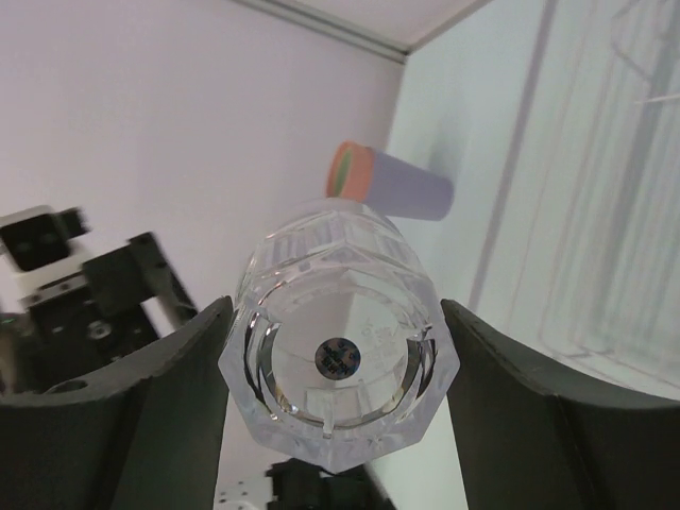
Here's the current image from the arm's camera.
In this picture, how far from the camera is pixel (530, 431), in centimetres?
Close to 6.7 centimetres.
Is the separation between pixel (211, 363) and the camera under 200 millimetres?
Yes.
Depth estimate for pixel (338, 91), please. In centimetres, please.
Roughly 82.2 centimetres from the viewpoint.
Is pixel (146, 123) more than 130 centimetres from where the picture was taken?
No.
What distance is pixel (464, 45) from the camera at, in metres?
0.605 metres or so.
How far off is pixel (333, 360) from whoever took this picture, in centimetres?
Close to 11.9 centimetres.
